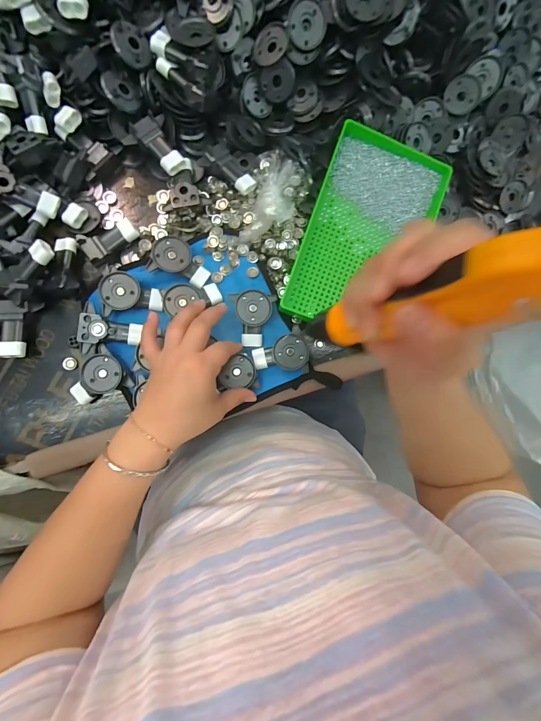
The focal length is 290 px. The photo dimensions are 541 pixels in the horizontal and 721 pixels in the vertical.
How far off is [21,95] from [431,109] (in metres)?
0.476

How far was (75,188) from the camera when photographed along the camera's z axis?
343 mm

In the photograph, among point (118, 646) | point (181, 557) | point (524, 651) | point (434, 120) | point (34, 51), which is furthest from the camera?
point (434, 120)

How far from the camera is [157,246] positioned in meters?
0.333

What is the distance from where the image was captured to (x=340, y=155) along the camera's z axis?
0.364 meters

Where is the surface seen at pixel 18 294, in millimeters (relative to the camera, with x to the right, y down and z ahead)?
(-263, -69, 303)

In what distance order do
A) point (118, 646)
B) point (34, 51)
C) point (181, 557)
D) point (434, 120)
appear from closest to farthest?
point (118, 646) → point (181, 557) → point (34, 51) → point (434, 120)

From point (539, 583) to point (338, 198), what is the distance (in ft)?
1.334

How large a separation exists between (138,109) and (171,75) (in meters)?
0.050

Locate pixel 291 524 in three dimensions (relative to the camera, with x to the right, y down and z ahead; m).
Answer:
(0.018, 0.142, 0.252)

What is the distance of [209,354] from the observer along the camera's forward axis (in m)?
0.277

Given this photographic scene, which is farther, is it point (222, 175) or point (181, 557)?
point (222, 175)

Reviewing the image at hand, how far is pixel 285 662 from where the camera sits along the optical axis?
17.7 centimetres

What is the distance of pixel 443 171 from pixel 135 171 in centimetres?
38.5

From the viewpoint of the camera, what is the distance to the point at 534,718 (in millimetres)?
141

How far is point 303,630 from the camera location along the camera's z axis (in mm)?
190

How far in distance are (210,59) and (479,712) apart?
1.813 feet

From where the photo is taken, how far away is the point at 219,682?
169mm

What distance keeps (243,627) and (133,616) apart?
0.309ft

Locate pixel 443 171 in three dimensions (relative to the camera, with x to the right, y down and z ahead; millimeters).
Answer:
(216, -236, 362)

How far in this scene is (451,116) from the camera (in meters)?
0.372

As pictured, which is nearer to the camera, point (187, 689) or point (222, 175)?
point (187, 689)

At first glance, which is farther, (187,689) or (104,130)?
(104,130)
